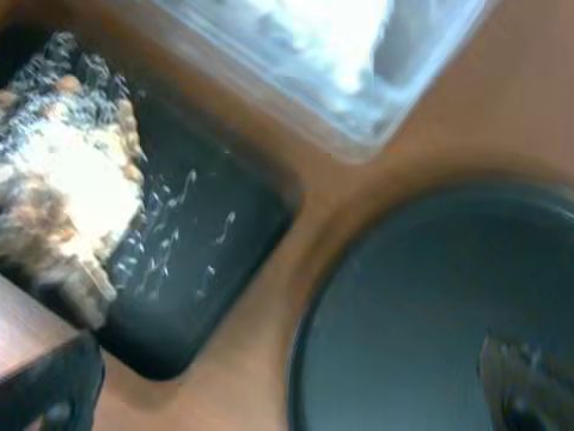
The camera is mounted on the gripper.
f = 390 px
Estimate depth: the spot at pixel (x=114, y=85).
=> Somewhere near 13.1 inches.
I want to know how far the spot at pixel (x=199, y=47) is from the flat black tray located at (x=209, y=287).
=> Roughly 8.3 inches in a straight line.
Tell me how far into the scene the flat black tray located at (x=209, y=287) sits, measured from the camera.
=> About 12.9 inches.
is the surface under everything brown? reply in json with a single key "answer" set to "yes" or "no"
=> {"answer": "yes"}
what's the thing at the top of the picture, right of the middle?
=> it's a clear plastic-looking container with something white inside.
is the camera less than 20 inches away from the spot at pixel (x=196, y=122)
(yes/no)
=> Yes
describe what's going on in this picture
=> a wrist or gripper camera is looking down at a brown surface, with dark gripper tips at the bottom corners. on the left is a black rectangular tray with a blurry whitish and brown clump and some pale curly bits on it, and on the right is a round dark plate or lid. a clear container with something white in it sits at the top.
